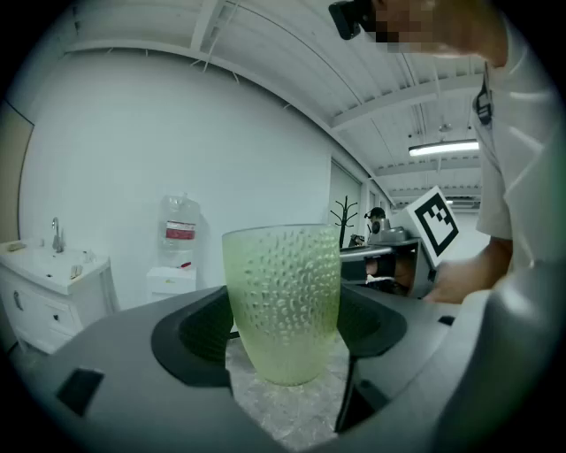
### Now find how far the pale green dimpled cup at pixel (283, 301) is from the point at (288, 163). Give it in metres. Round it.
roughly 1.54 m

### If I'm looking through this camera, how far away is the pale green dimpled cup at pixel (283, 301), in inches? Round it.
roughly 3 in

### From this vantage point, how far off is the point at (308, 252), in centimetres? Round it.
roughly 8 cm

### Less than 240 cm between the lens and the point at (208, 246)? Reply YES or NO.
YES

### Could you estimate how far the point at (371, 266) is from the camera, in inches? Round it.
roughly 5 in

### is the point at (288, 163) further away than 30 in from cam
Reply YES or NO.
YES

